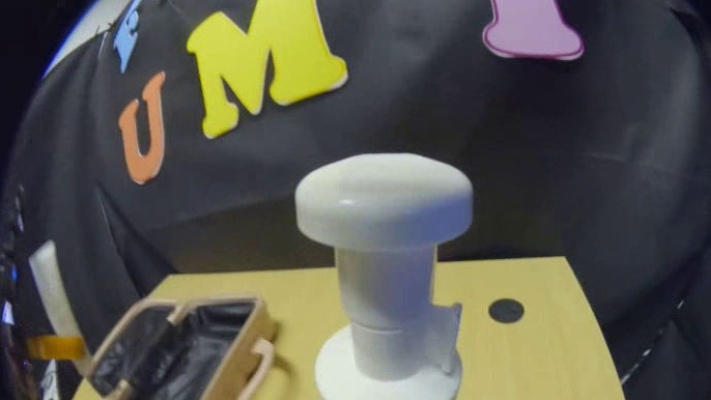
| depth of the spot at pixel column 471, row 82 | 0.505 m |
| depth of the spot at pixel column 237, row 192 | 0.700 m |
| depth of the spot at pixel column 650, row 282 | 0.527 m |
| depth of the spot at pixel column 512, row 106 | 0.502 m |
| depth of the spot at pixel column 268, row 191 | 0.679 m |
